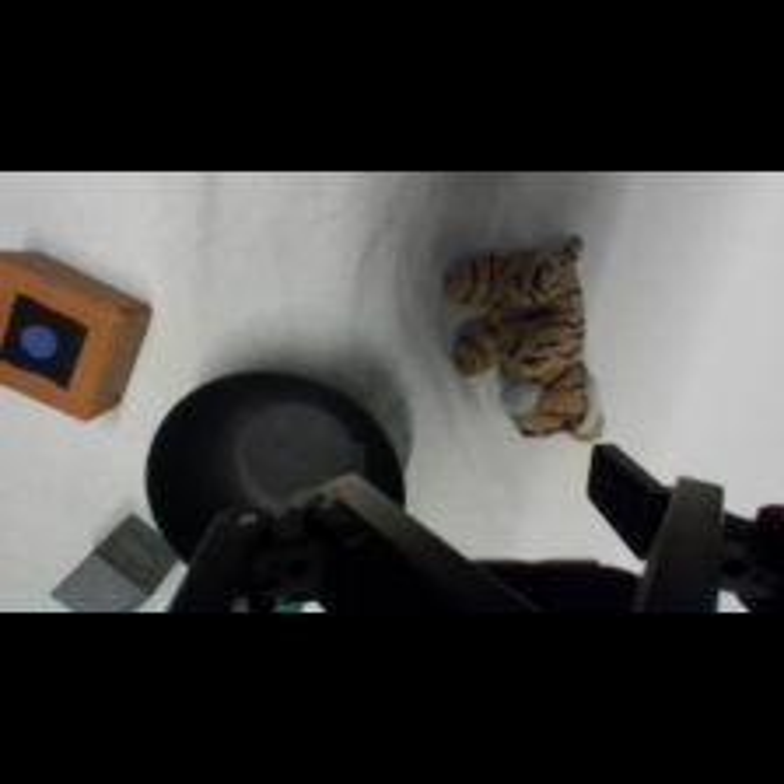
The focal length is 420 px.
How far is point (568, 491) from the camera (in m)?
0.35
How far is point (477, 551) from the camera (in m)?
0.37
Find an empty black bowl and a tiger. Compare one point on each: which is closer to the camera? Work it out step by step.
Empty black bowl: at (271, 456), depth: about 34.2 cm
Tiger: at (526, 341), depth: about 25.5 cm
Compare the depths: 25.5 < 34.2
Closer to the camera: tiger
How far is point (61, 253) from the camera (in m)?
0.30
